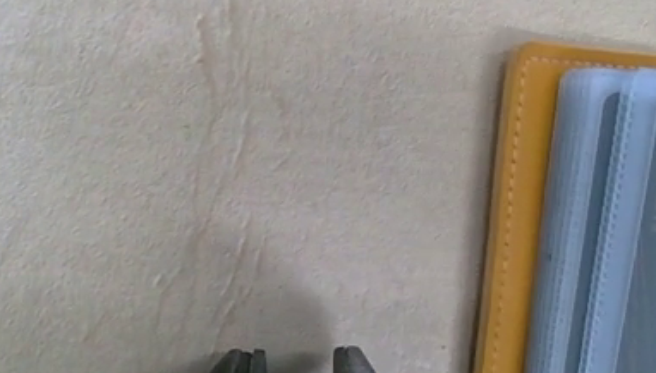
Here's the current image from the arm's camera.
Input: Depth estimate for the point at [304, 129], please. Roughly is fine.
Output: 148 millimeters
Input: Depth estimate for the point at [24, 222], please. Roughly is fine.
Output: 135 millimeters
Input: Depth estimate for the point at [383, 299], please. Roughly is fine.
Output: 157 millimeters
